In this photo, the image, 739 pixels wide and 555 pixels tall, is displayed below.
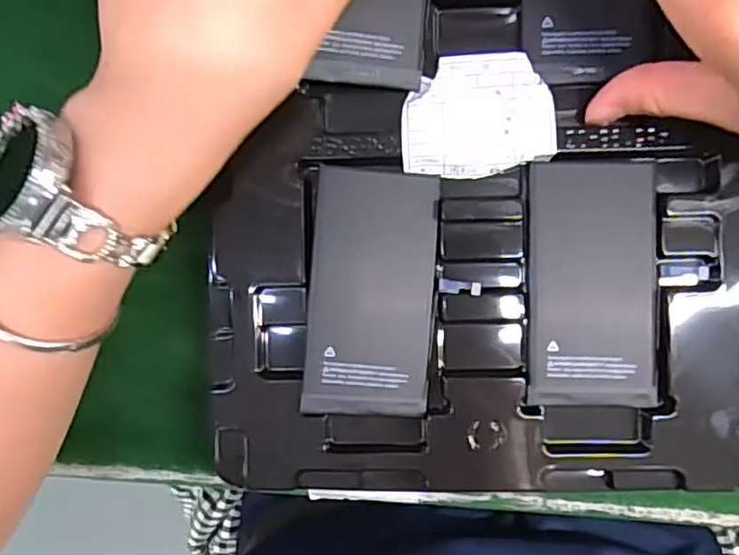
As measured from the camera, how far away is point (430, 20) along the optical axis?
26.6 cm

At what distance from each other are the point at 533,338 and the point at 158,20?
0.590 feet

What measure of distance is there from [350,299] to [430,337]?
0.04m

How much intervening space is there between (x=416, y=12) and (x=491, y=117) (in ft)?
0.17

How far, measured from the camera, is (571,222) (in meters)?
0.27

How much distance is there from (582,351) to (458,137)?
99 millimetres

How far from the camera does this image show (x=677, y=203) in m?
0.26

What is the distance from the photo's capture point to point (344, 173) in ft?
0.87

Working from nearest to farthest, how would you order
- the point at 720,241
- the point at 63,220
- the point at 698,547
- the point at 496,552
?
the point at 63,220 < the point at 720,241 < the point at 496,552 < the point at 698,547

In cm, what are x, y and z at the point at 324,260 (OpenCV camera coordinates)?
(-1.8, -0.7, 26.3)

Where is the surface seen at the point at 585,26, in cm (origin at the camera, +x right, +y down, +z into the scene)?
(8.6, -10.0, 26.2)

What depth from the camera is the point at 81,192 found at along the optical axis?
8.42 inches

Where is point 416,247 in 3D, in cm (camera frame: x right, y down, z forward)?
(1.9, -1.2, 26.8)

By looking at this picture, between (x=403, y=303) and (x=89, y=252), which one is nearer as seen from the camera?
(x=89, y=252)

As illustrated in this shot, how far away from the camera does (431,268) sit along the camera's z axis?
0.27 m

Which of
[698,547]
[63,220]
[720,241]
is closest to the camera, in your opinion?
[63,220]

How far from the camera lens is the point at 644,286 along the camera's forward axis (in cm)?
26.3

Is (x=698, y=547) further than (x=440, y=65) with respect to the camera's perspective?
Yes

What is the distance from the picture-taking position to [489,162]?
0.868ft

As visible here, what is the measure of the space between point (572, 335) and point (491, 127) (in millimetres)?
89

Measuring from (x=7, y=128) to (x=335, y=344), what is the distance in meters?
0.14

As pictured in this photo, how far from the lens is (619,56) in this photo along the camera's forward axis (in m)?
0.26

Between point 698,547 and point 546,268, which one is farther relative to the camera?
point 698,547
